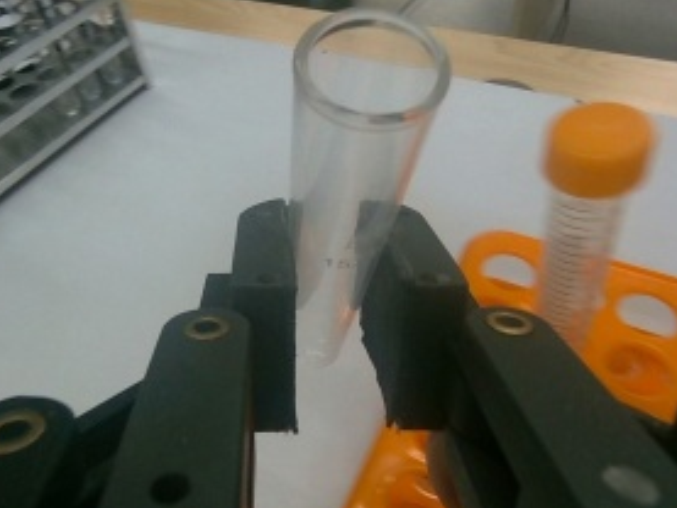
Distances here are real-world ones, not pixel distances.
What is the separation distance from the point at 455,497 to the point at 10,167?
32.5 centimetres

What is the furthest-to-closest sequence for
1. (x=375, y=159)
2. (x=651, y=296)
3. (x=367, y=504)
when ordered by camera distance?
(x=651, y=296) → (x=367, y=504) → (x=375, y=159)

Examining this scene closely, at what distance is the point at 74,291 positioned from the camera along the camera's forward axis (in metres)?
0.261

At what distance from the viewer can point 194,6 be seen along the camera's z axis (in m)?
0.523

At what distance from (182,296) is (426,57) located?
0.696 ft

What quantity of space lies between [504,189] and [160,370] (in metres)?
0.262

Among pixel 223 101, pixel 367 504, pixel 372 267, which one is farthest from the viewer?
pixel 223 101

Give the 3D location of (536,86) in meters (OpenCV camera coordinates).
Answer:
(0.140, -0.119, 0.391)

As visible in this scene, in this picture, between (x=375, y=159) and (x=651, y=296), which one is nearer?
(x=375, y=159)

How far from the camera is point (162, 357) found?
6.5cm

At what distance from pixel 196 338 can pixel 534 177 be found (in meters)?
0.267

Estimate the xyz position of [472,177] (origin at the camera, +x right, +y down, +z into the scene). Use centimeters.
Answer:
(7.4, -4.3, 30.3)

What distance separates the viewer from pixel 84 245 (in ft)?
0.925

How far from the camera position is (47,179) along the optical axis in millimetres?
319

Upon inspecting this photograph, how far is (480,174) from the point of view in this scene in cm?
30.4

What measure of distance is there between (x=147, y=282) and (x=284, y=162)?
0.111 meters

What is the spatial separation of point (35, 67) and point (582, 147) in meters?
0.318

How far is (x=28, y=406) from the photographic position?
5.9cm

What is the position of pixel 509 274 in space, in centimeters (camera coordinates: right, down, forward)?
(6.3, 0.8, 20.6)

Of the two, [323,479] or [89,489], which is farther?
[323,479]

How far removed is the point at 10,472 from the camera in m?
0.051

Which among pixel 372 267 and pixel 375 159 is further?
pixel 372 267

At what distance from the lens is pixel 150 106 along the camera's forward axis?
36.7cm
